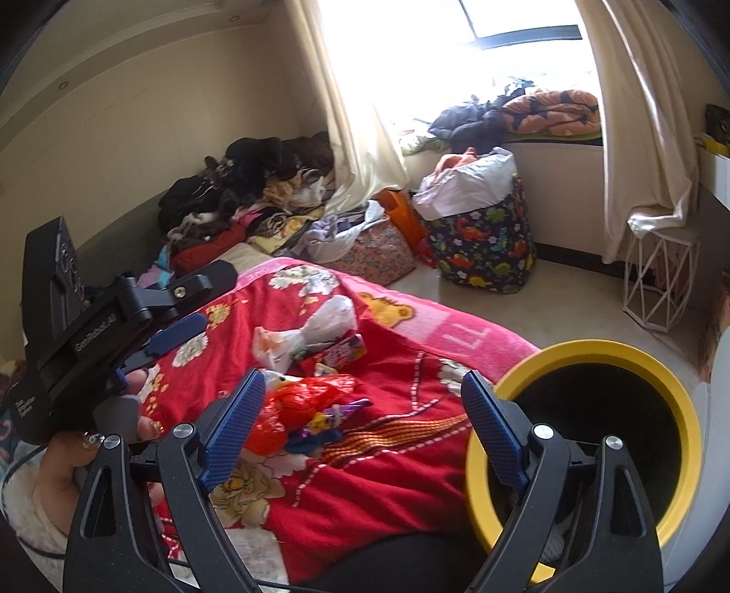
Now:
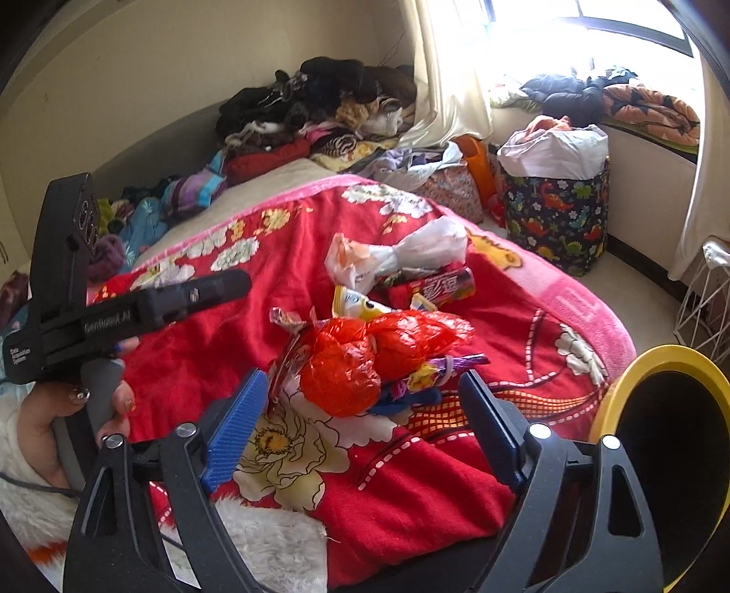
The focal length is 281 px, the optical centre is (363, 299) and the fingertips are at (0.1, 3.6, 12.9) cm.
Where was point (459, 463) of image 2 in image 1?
[358, 479]
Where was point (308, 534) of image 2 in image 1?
[264, 541]
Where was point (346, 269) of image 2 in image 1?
[266, 354]
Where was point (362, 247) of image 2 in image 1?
[276, 334]
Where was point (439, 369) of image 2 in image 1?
[330, 415]
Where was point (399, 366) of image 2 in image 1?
[297, 417]
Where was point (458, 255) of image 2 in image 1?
[349, 324]
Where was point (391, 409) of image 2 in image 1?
[307, 448]
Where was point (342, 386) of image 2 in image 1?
[258, 435]
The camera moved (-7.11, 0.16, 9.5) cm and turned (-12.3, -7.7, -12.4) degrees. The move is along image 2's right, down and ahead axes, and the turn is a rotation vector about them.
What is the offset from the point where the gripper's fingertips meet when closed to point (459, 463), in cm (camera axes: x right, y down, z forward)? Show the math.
Same point in image 1: (358, 479)
Lens distortion: too large to triangulate
Estimated depth ≈ 16.4 cm
Right of the camera ≈ 6.7 cm
Down from the camera ≈ 11.5 cm
Offset = (right, down, depth) - fingertips = (6.7, 11.5, 16.4) - (0.1, 3.6, 12.9) = (6.6, 7.9, 3.5) cm
If I closed now, would that point be between the fingertips? no
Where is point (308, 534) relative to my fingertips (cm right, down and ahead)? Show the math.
Same point in image 1: (264, 541)
Lens distortion: too large to triangulate
Estimated depth ≈ 13.8 cm
Right of the camera ≈ -3.8 cm
Down from the camera ≈ 16.1 cm
Offset = (right, down, depth) - fingertips = (-3.8, 16.1, 13.8) - (0.1, 3.6, 12.9) = (-3.9, 12.5, 0.9) cm
If I closed now, would that point be between the fingertips? no
